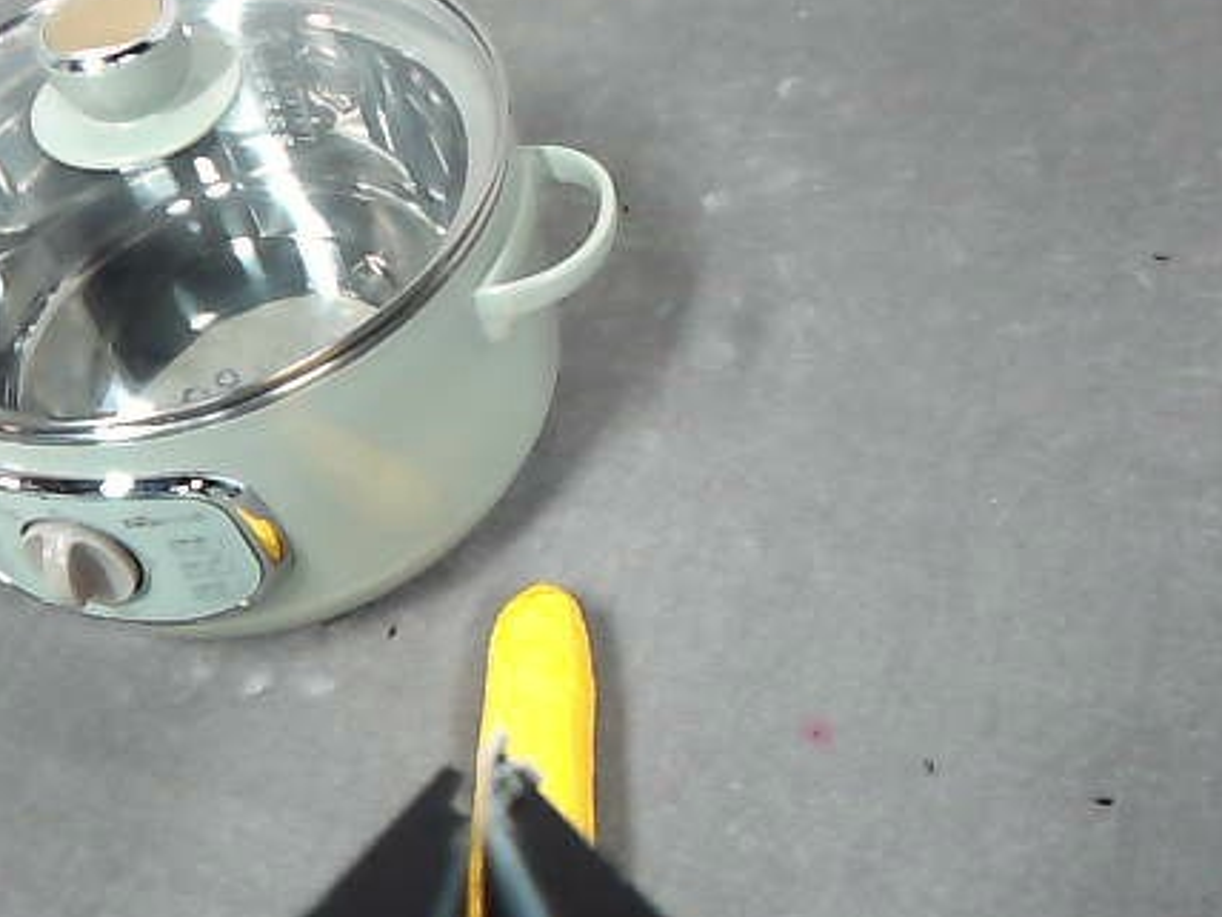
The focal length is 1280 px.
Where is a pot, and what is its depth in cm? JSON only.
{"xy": [389, 475], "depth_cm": 41.8}
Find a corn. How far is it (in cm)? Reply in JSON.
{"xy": [543, 692], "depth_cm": 41.8}
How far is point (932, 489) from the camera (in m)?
0.48
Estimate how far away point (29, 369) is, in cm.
49.5
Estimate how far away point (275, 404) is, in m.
0.37
